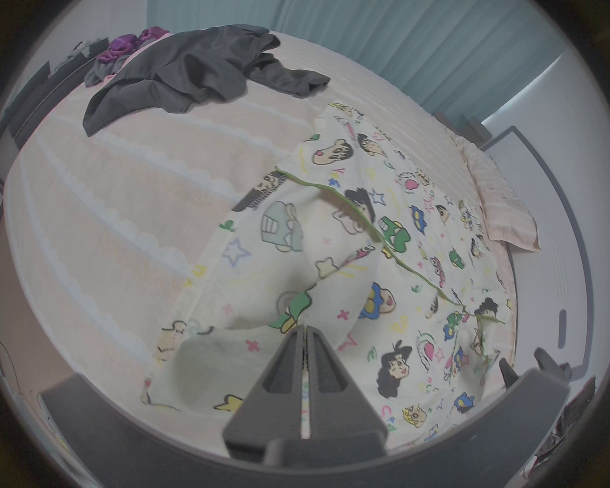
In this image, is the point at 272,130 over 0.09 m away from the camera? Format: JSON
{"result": true}
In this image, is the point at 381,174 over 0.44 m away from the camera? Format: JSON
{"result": false}
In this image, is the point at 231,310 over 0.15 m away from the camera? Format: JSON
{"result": false}
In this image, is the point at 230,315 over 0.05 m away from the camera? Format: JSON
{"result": true}
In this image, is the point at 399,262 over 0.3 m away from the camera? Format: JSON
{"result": false}
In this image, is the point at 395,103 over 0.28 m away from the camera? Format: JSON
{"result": true}
